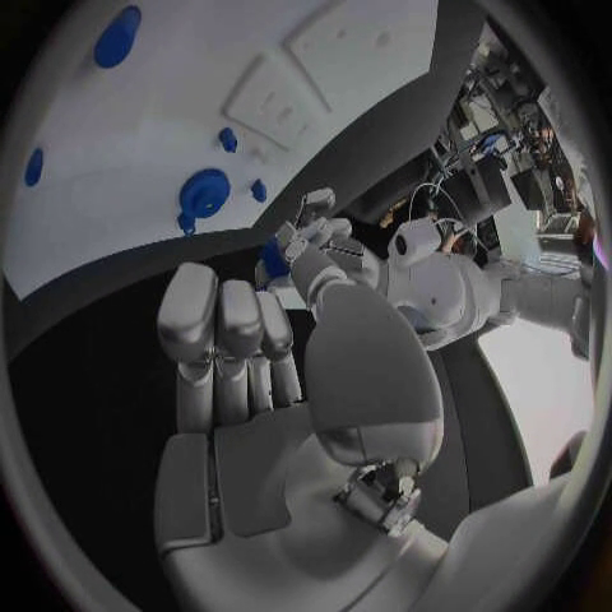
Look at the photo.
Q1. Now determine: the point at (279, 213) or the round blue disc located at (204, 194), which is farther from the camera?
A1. The point at (279, 213)

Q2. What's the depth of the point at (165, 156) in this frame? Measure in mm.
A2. 97 mm

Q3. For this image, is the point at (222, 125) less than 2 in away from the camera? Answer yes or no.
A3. No

